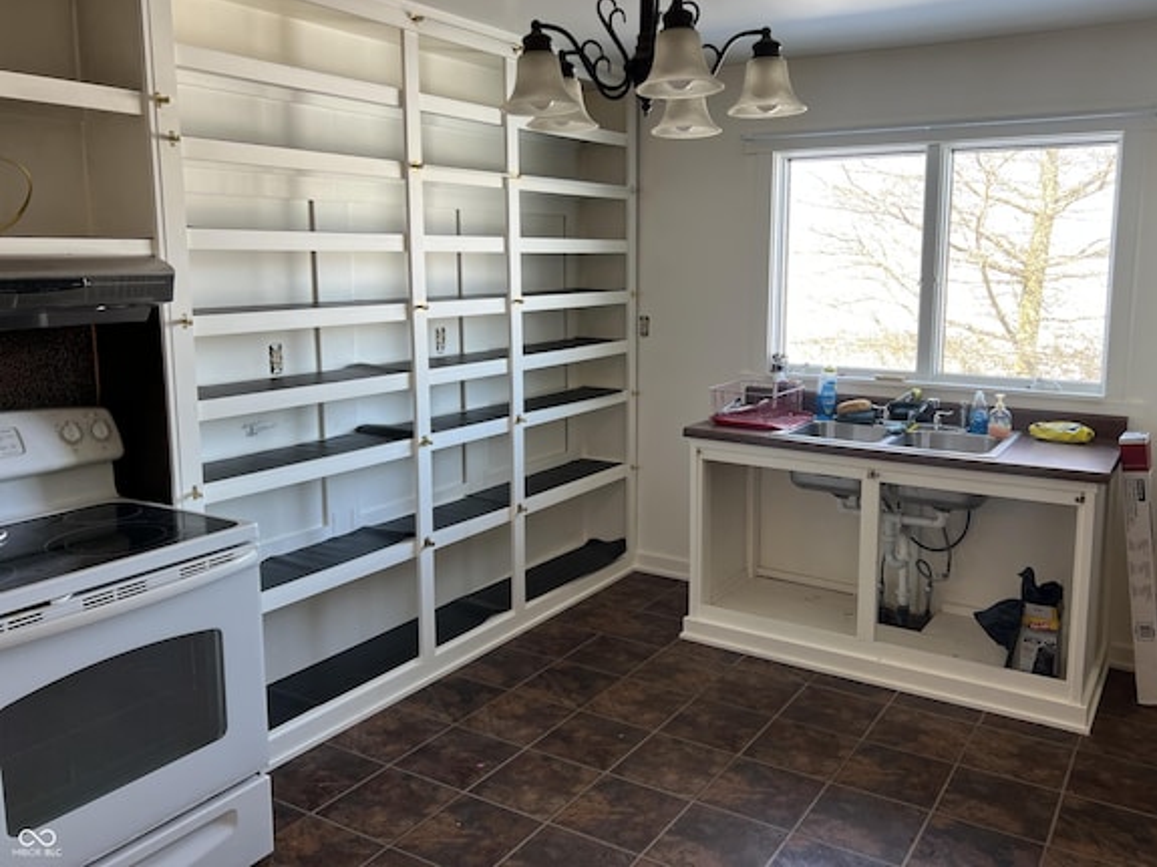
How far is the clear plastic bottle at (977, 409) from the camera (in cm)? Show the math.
Endpoints: (980, 389), (975, 434)
Physical size ~ 16.7 cm
Apparent size = sqrt((980 - 975)**2 + (434 - 389)**2) = 45 px
Focal length ~ 920 px
Distance = focal length * physical size / apparent size = 920 * 16.7 / 45 = 341.4 cm
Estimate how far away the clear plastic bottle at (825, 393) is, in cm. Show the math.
Endpoints: (828, 366), (826, 420)
Physical size ~ 21.6 cm
Apparent size = sqrt((828 - 826)**2 + (420 - 366)**2) = 54 px
Distance = focal length * physical size / apparent size = 920 * 21.6 / 54 = 368.0 cm
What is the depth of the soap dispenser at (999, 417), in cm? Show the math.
Endpoints: (1001, 393), (999, 441)
Physical size ~ 17.8 cm
Apparent size = sqrt((1001 - 999)**2 + (441 - 393)**2) = 48 px
Distance = focal length * physical size / apparent size = 920 * 17.8 / 48 = 341.2 cm
